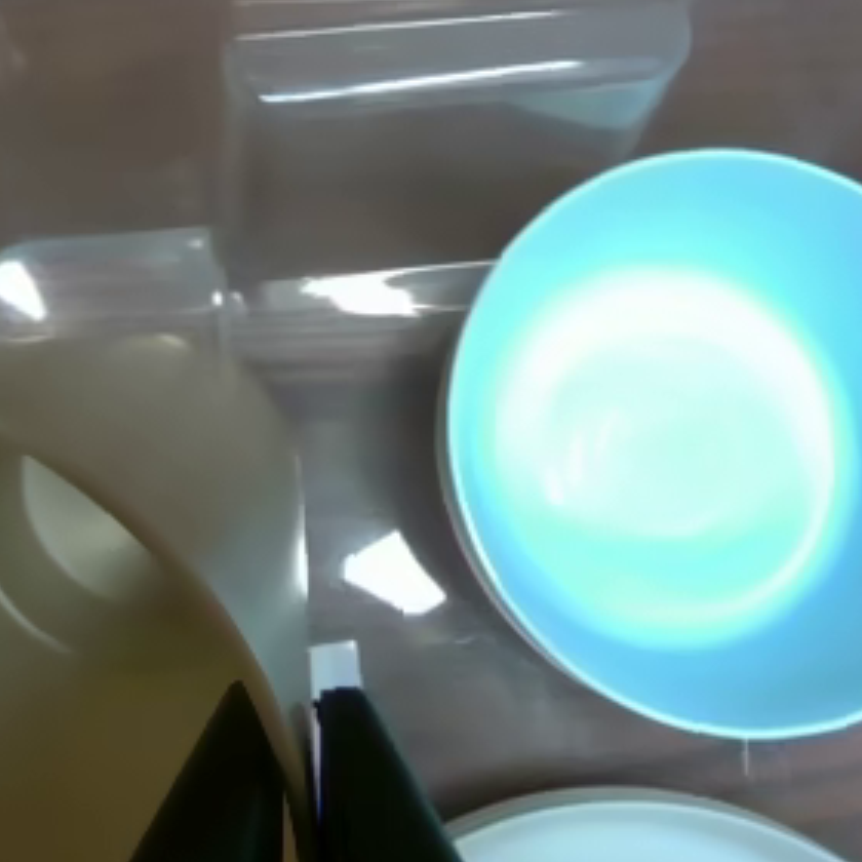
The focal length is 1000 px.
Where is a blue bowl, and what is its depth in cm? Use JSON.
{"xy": [737, 432], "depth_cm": 23.5}
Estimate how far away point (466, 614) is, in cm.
26.1
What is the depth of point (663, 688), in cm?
20.9
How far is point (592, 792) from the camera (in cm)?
22.8
